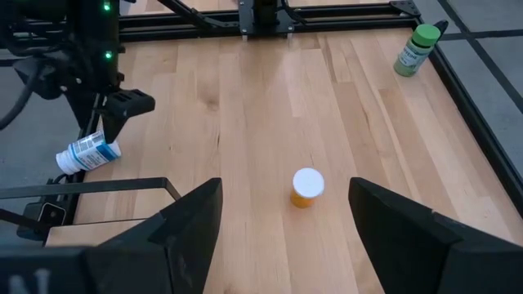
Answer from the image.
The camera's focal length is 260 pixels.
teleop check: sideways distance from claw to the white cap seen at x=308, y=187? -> Right by 5.7cm
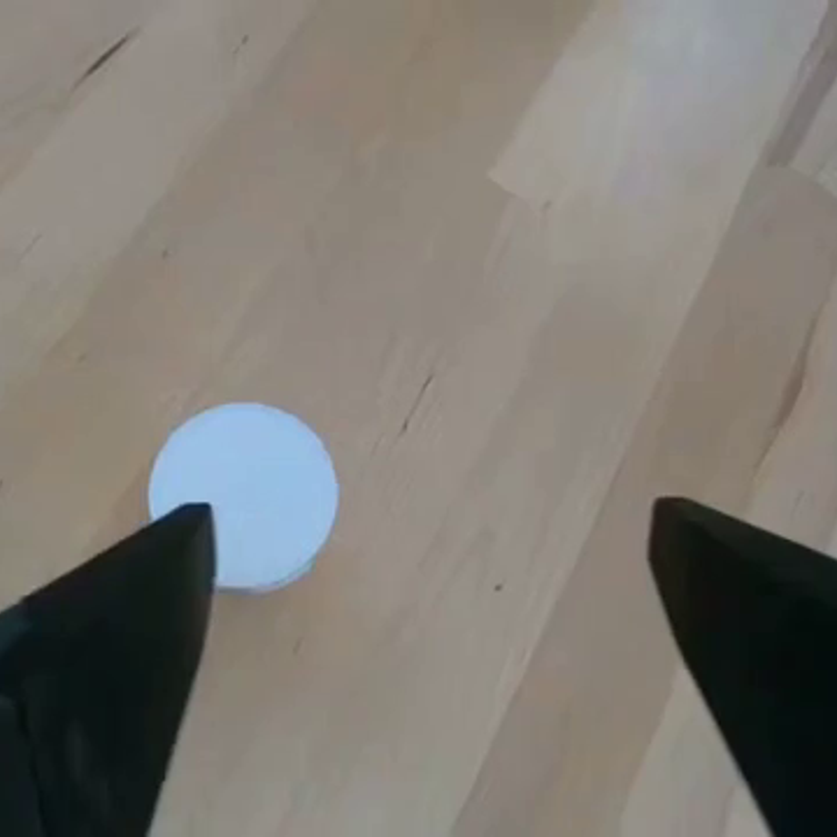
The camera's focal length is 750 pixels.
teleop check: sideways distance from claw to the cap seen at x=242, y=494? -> Left by 4.1cm
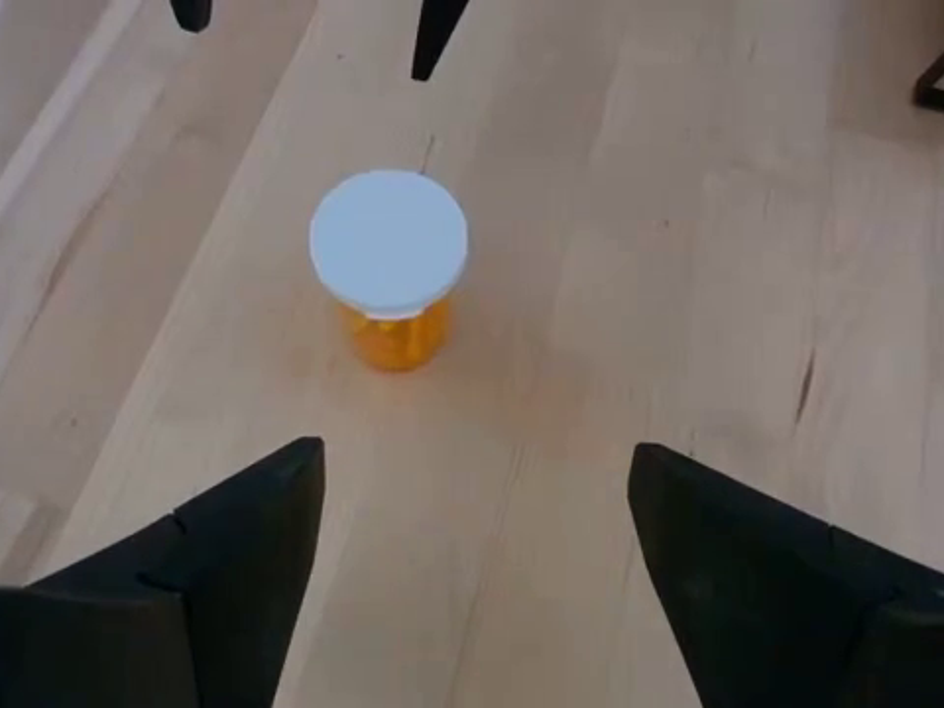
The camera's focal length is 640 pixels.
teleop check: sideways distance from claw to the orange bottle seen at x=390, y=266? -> Left by 2.0cm
